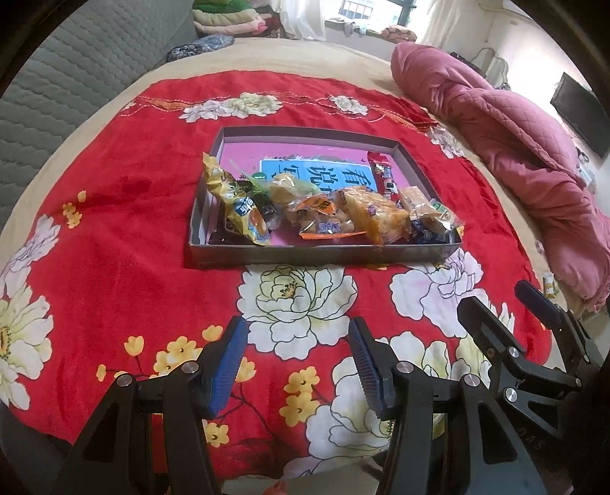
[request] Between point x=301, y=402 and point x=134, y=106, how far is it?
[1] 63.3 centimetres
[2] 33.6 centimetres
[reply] [1] 63.3 centimetres
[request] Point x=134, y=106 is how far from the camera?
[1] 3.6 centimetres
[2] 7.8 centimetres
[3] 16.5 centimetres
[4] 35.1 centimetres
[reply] [4] 35.1 centimetres
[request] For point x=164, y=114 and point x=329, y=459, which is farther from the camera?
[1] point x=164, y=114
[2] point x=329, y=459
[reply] [1] point x=164, y=114
